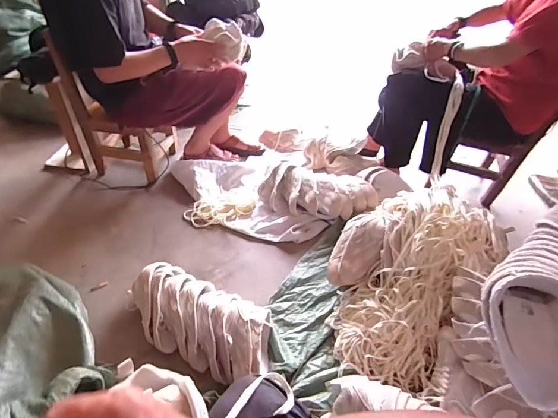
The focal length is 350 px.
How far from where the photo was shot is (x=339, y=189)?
1.30m

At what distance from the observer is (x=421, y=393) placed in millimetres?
855

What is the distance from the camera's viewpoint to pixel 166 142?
164.3 centimetres

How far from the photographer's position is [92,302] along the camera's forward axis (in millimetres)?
1038

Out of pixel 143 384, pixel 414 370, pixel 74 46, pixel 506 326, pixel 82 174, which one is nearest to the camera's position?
pixel 143 384

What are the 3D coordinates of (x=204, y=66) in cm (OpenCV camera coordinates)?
(-26.0, -49.4, 120.6)

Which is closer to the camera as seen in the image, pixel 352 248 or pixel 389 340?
pixel 389 340

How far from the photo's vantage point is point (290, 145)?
175.2 cm

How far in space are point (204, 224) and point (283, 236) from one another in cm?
30.5

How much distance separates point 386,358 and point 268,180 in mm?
802

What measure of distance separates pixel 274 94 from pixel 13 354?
6.212 feet

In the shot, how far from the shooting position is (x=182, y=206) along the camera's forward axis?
4.450 ft

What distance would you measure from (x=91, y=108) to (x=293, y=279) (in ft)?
3.23

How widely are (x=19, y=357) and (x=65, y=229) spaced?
589 millimetres

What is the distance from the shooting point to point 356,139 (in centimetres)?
156.4

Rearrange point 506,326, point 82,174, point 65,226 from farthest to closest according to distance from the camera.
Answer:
point 82,174 → point 65,226 → point 506,326

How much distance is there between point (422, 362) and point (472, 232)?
397 millimetres

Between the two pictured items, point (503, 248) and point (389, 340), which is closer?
point (389, 340)

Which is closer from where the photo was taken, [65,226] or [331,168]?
[65,226]

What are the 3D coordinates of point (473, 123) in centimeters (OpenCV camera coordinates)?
(83.7, -37.0, 149.6)

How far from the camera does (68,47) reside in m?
1.16

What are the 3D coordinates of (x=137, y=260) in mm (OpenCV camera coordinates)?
(-475, 175, 1165)

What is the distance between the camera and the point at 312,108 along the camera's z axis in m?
1.97
